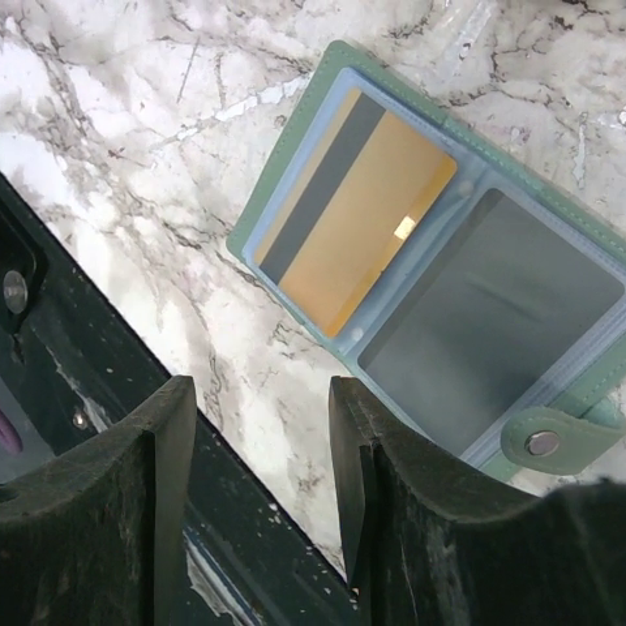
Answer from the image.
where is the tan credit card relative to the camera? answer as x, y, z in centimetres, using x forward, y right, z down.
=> 21.4, 3.3, -5.3
